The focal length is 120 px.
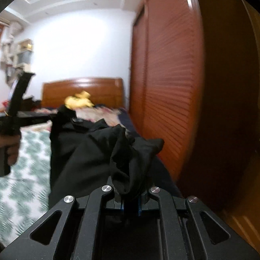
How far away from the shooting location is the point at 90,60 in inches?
71.12

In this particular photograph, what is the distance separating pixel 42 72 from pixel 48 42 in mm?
620

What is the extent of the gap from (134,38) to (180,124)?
1572 millimetres

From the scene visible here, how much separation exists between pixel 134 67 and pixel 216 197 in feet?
5.49

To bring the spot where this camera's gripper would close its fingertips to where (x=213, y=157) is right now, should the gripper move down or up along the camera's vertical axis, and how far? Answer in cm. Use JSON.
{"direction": "down", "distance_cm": 8.5}

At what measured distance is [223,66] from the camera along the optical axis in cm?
33.2

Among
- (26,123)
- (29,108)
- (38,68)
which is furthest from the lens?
(38,68)

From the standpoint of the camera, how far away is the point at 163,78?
643 millimetres

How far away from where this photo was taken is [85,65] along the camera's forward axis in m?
1.82

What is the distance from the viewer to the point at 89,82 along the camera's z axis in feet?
6.17

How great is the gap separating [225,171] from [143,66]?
1.04 metres

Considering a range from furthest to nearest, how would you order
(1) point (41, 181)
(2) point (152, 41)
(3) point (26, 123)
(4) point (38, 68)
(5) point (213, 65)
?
(4) point (38, 68), (2) point (152, 41), (1) point (41, 181), (5) point (213, 65), (3) point (26, 123)

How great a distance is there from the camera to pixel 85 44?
5.520 ft

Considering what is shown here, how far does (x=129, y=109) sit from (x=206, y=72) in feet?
4.97

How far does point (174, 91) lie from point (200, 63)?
22.1cm

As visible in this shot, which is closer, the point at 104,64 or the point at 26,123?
the point at 26,123

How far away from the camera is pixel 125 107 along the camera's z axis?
2.16 meters

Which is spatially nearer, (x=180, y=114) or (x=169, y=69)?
(x=180, y=114)

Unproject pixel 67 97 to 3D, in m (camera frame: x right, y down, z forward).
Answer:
(-1.040, -0.545, 1.823)

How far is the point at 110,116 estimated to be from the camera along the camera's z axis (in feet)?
4.82

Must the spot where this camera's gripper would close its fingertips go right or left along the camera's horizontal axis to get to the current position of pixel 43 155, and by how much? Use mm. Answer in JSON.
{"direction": "left", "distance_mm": 558}

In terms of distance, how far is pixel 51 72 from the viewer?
1715 mm

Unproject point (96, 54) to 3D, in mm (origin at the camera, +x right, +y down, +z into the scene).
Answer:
(-575, -1307, 1795)

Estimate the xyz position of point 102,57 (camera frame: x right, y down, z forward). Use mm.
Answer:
(-471, -1264, 1832)

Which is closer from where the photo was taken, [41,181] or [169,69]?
[41,181]

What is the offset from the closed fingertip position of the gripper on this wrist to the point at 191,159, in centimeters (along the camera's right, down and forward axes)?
(25.2, 8.0, 32.4)

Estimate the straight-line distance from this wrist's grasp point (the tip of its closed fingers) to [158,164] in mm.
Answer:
440
